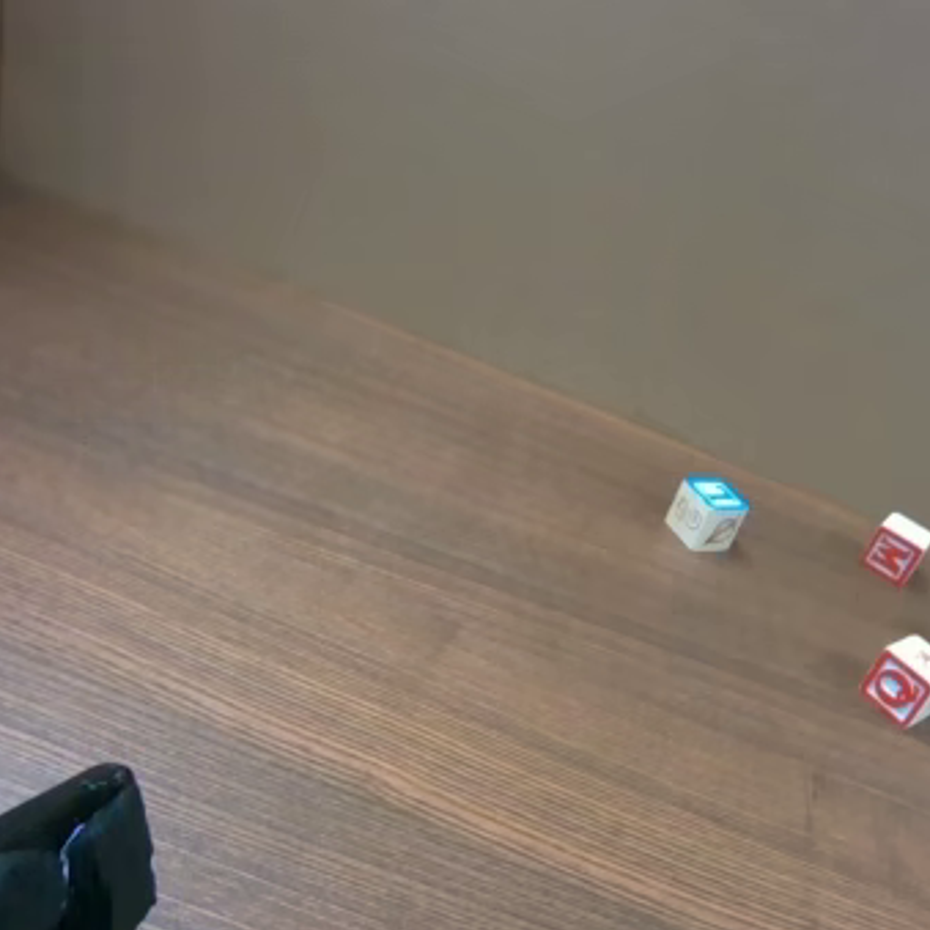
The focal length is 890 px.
Prompt: If the robot grabbed at the view's centre and missed the red-marked cube at (909, 681), on which side of the red-marked cube at (909, 681) did that attempt land, right or left?
Response: left

Prompt: From the camera's view, is the claim 'the red-marked cube at (909, 681) is not right of the white cube at (709, 508)' mistaken?
Response: yes

